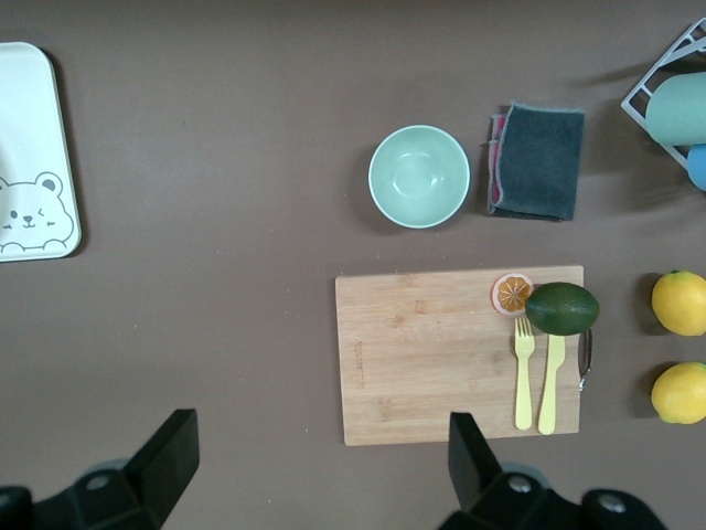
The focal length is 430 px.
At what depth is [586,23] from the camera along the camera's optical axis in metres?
0.532

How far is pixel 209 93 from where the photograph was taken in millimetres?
543

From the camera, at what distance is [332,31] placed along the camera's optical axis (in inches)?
21.01

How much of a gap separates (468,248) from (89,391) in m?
0.562

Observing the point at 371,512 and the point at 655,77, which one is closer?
the point at 655,77

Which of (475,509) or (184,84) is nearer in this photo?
(475,509)

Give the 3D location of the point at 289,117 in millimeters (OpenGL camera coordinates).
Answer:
(-85, 192, -548)

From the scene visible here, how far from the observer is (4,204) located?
1.826ft

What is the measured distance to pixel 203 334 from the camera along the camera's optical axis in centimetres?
58.6

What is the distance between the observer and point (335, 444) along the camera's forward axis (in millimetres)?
608

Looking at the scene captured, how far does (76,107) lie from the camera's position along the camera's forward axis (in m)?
0.545

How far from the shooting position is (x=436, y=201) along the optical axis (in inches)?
21.14

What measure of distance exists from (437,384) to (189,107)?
49.1 centimetres

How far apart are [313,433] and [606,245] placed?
1.567 ft

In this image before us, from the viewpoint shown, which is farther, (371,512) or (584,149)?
(371,512)

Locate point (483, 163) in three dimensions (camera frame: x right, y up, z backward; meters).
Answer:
(0.167, 0.134, -0.555)

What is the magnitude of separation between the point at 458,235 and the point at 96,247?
48.5 centimetres

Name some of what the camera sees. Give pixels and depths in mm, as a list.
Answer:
- cutting board (441, 353): 576 mm
